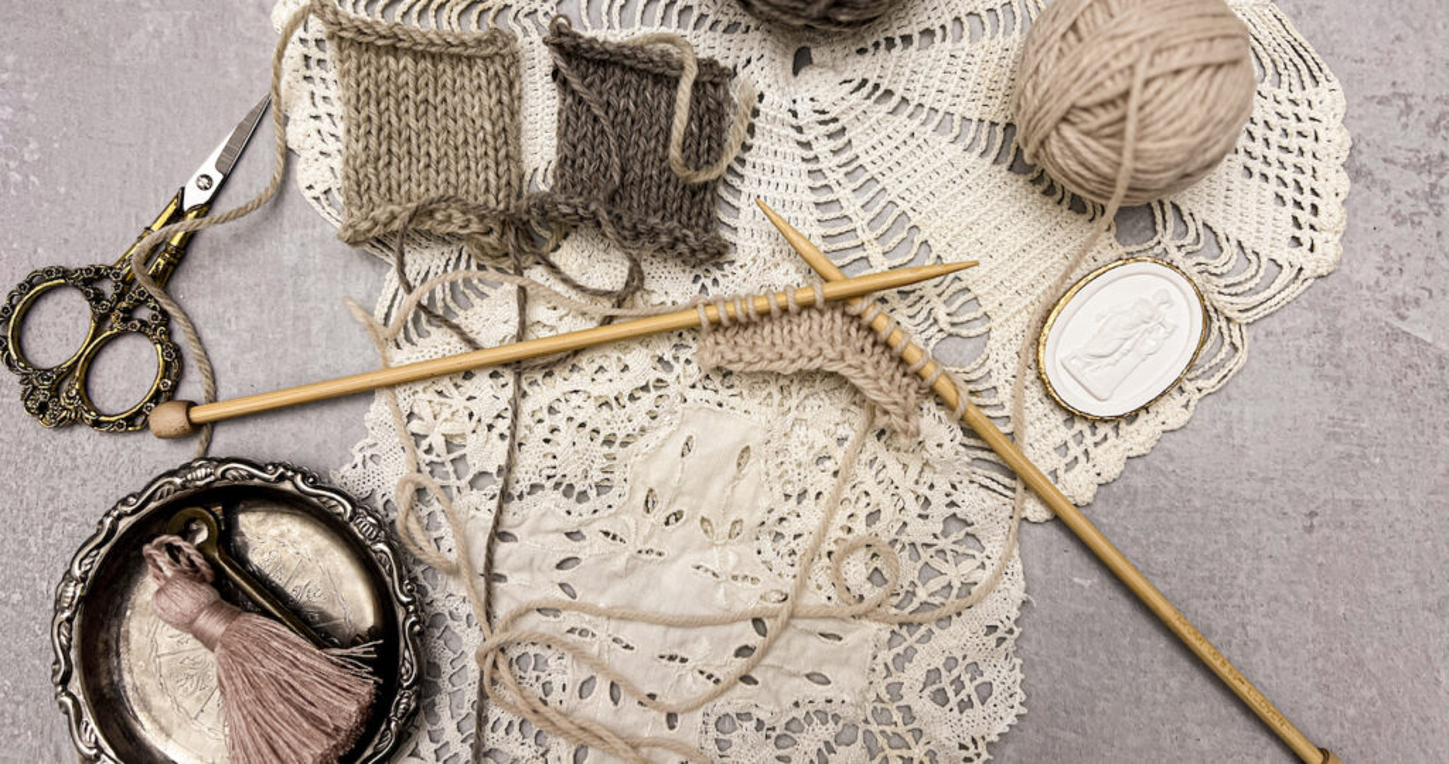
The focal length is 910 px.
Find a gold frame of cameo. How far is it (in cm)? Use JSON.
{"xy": [1115, 350], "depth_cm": 26.8}
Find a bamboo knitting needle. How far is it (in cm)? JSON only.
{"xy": [466, 361], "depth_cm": 25.9}
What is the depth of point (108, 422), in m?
0.27
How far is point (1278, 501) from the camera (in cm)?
27.9
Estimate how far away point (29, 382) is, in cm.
26.6
